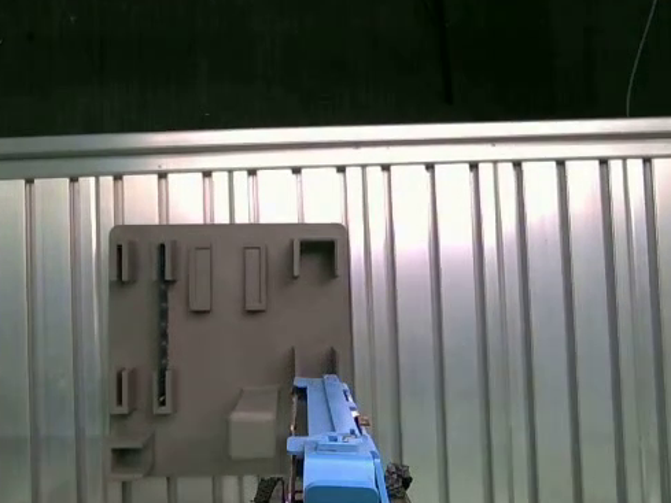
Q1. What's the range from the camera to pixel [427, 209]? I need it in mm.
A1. 493

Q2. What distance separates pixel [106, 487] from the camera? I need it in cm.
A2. 44.7

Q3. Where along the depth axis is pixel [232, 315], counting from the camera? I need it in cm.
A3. 46.0

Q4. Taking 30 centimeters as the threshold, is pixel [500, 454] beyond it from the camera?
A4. yes

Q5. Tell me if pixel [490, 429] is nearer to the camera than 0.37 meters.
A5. no

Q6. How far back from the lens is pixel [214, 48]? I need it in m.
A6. 1.292

